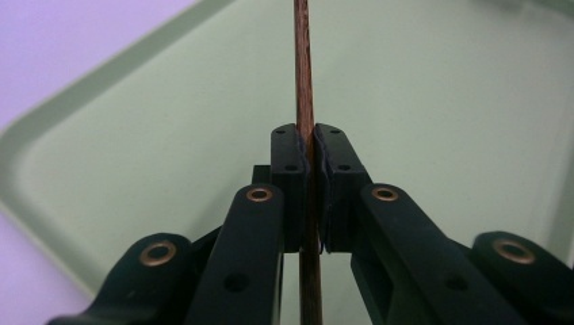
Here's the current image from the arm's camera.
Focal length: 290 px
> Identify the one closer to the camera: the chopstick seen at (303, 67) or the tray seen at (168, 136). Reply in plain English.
In the depth comparison of the chopstick seen at (303, 67) and the tray seen at (168, 136), the closer one is the chopstick.
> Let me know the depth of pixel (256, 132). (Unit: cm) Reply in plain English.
The camera is separated from pixel (256, 132) by 17.6 cm.
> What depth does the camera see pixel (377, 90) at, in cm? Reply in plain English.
From the viewpoint of this photo, pixel (377, 90) is 19.9 cm away.
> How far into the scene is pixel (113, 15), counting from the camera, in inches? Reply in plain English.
The camera sees pixel (113, 15) at a depth of 8.4 in.
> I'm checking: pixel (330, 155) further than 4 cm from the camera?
yes
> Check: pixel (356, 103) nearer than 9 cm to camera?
no
